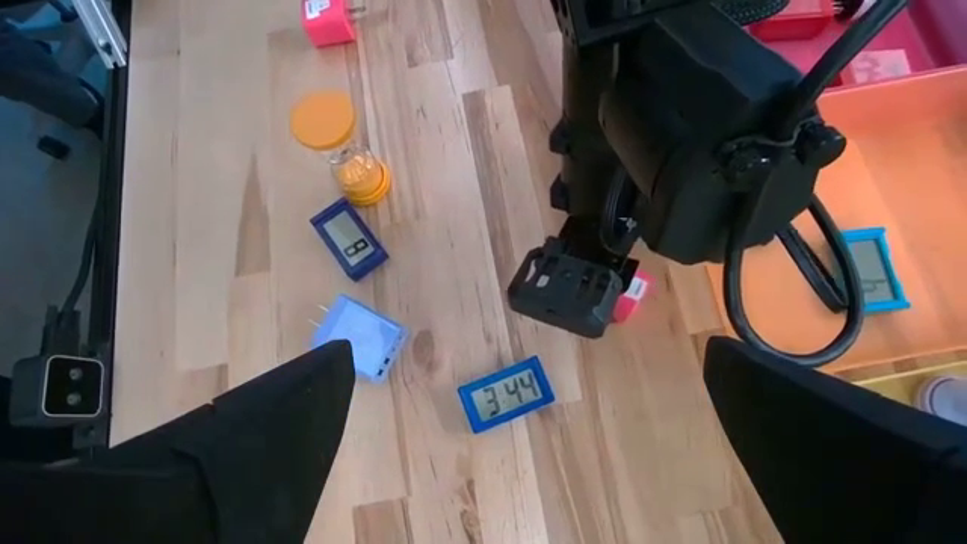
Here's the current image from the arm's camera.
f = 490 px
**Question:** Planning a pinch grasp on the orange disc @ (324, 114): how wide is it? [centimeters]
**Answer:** 4.3 centimeters.

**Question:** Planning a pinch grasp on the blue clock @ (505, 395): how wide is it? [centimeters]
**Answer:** 3.4 centimeters.

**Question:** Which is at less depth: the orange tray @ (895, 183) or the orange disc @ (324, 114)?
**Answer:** The orange disc.

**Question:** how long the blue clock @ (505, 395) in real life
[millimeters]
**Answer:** 62 millimeters.

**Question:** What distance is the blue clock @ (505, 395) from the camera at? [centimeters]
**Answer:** 34.9 centimeters.

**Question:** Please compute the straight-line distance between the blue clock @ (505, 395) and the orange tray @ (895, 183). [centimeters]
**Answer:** 35.0 centimeters.

